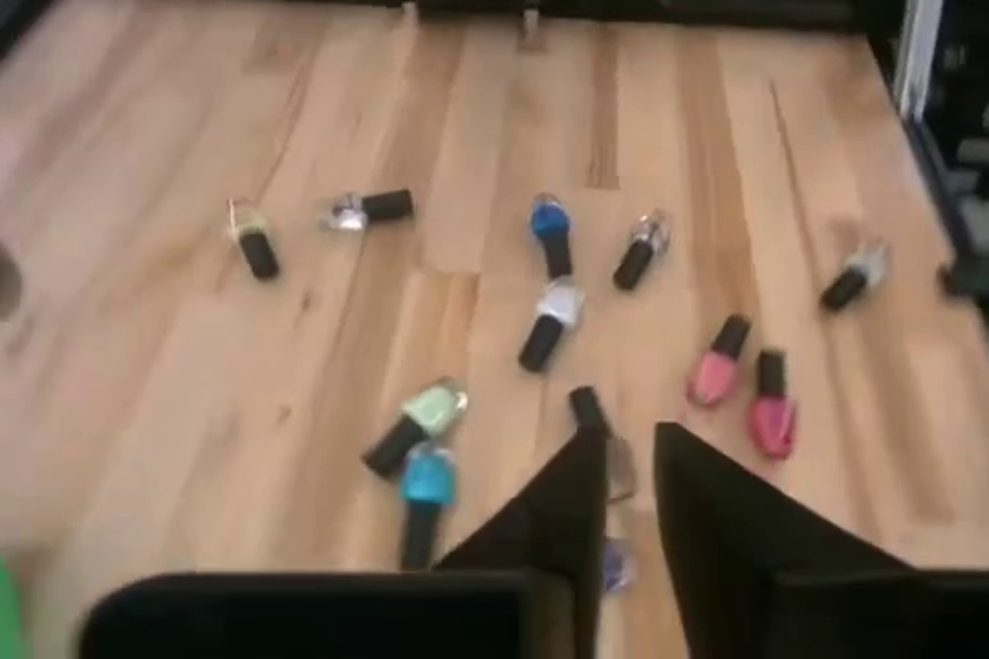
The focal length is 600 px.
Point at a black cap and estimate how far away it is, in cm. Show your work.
Location: (407, 436)
Endpoints: (375, 471), (419, 424)
Size in pixels = √((419 − 375)² + (471 − 424)²) = 64 px
True size ≈ 3.1 cm
Distance from the camera = focal length × true size ÷ size in pixels = 600 × 3.1 ÷ 64 = 29.1 cm
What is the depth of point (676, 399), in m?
0.346
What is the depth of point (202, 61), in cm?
49.5
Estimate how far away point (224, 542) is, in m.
0.288
